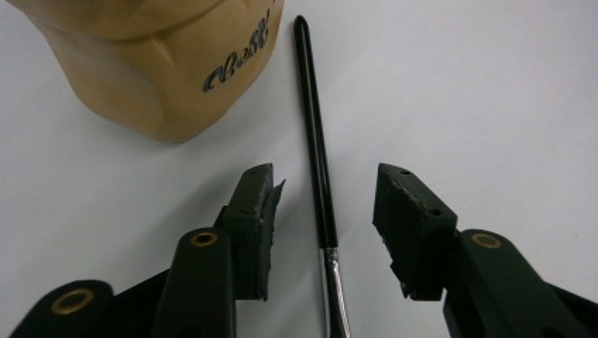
<question>Tell me the distance from the camera to the tan pouch at (x=162, y=64).</question>
<answer>Approximately 0.079m.</answer>
<question>Which one is less deep in the scene, the spot at (x=7, y=111) or the spot at (x=523, y=92)?</question>
<answer>The spot at (x=7, y=111).</answer>
<question>Work out how much farther the spot at (x=553, y=248) lies from the camera than the spot at (x=426, y=249) does.</question>
<answer>Approximately 0.065m.</answer>
<question>Guess how far the spot at (x=315, y=264) is from the lens.</question>
<answer>Approximately 0.122m.</answer>
<question>With the spot at (x=193, y=133) as zero, what's the depth of the spot at (x=419, y=133)?</question>
<answer>Approximately 0.021m.</answer>
